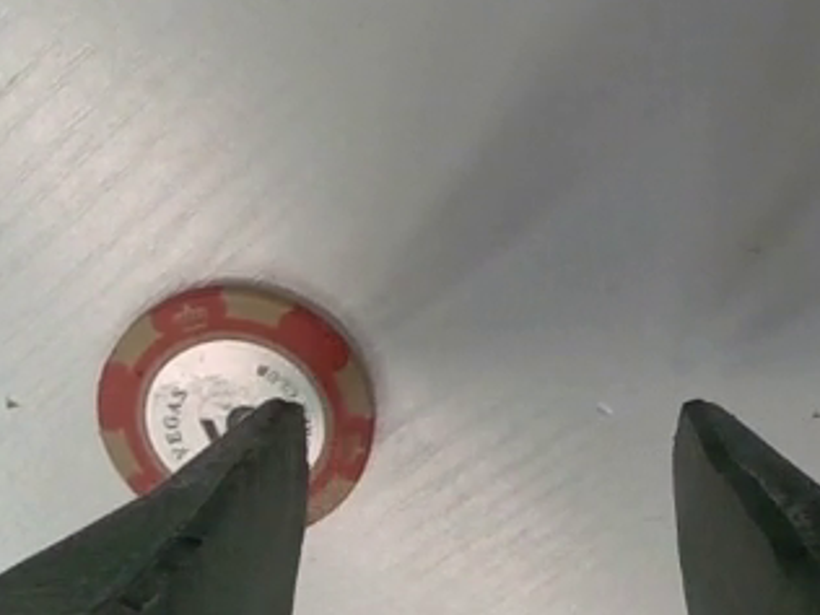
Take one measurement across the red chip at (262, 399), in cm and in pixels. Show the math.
Actual size: about 4.0 cm
Edges: (101, 371), (374, 420)
Size in pixels = sqrt((374 - 101)^2 + (420 - 371)^2) = 277 px
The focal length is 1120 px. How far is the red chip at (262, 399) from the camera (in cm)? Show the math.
Distance = focal length * actual size / size in pixels = 1120 * 4.0 / 277 = 16.2 cm
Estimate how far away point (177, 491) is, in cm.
10.7
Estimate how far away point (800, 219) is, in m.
0.153
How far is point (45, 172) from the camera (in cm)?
15.1
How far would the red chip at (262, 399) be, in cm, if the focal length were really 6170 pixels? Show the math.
Distance = focal length * actual size / size in pixels = 6170 * 4.0 / 277 = 89.1 cm
